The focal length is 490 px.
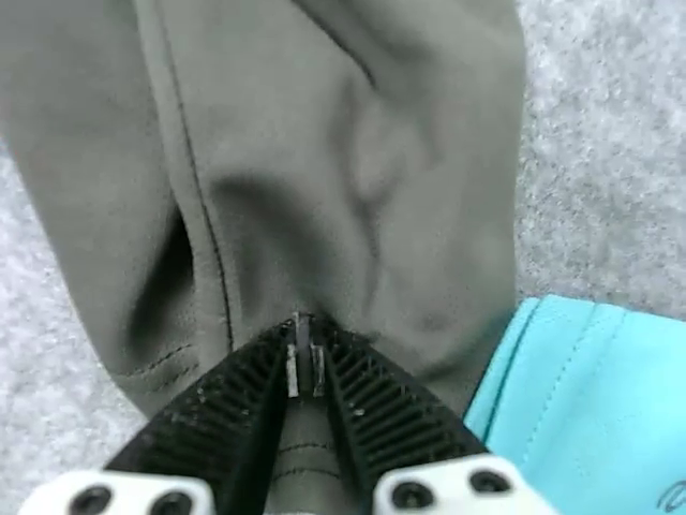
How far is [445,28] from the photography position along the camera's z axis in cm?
13.2

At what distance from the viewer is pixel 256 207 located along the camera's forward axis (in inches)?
5.01

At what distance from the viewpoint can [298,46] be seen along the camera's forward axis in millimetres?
130

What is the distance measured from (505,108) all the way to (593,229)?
0.055 metres

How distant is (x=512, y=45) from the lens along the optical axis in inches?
5.38

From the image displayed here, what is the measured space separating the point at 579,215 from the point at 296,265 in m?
0.096

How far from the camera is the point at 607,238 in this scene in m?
0.160

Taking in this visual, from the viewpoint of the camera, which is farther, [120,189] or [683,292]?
[683,292]

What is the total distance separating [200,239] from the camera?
5.01 inches

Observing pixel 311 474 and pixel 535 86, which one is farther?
pixel 535 86

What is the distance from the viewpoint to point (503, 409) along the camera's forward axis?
0.130m

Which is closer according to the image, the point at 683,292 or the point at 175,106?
the point at 175,106

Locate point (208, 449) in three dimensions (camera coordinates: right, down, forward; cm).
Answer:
(-2.1, 3.4, 8.5)

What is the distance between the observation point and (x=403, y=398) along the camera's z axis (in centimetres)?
9.7

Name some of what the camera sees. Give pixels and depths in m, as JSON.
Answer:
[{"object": "teal shirt", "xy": [579, 408], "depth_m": 0.130}, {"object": "olive shirt", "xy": [323, 161], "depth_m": 0.129}]

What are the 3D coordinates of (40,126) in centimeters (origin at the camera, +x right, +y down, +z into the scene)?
(-7.7, -3.3, 12.9)

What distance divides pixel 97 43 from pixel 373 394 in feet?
0.371

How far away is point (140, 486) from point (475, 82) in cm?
12.1
